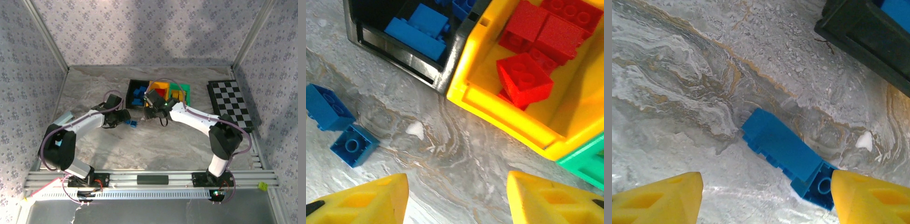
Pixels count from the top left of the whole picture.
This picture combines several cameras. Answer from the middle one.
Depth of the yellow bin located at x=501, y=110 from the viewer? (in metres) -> The camera is 0.164 m from the yellow bin located at x=501, y=110.
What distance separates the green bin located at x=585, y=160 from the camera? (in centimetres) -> 15.2 cm from the camera.
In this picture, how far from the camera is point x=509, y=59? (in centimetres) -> Close to 17.5 cm.
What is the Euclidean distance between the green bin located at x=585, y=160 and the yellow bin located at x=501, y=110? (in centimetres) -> My estimate is 8.1 cm.
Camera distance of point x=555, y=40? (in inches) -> 7.1 in or so.
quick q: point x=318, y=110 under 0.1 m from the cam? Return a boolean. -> false
